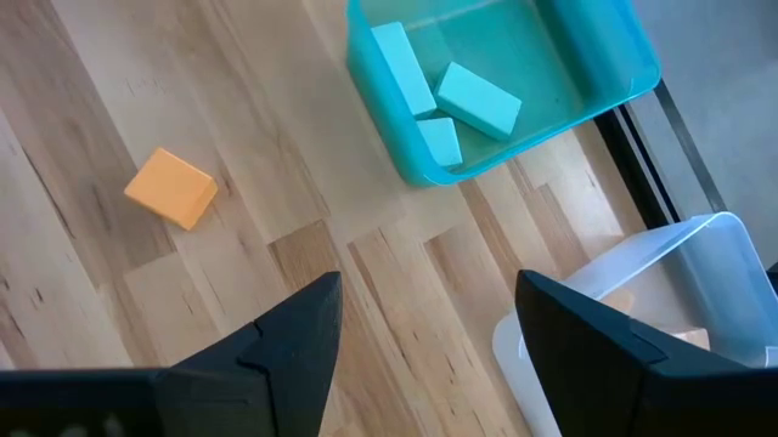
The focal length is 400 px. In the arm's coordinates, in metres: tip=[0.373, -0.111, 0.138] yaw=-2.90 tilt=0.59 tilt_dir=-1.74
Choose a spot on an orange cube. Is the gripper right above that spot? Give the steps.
Orange cube: pixel (170, 188)
Going straight down, the gripper lands at: (352, 289)
Gap right in the image ≈ -0.099 m
Gap up in the image ≈ 0.050 m
Image right, in the arm's axes = (cos(yaw), sin(yaw)) = (cos(-2.90), sin(-2.90)) = (-0.971, -0.239)
Image up, in the arm's axes = (-sin(yaw), cos(yaw)) = (0.239, -0.971)
Move = gap right × image right + gap up × image up = -0.099 × (-0.971, -0.239) + 0.050 × (0.239, -0.971) = (0.108, -0.025) m
Target = tip + move = (0.373, -0.111) + (0.108, -0.025) = (0.481, -0.136) m
Length of the move = √(0.108² + (-0.025)²) = 0.111 m
Lined up (within 0.02 m)? 0.111 ≥ 0.02, so no
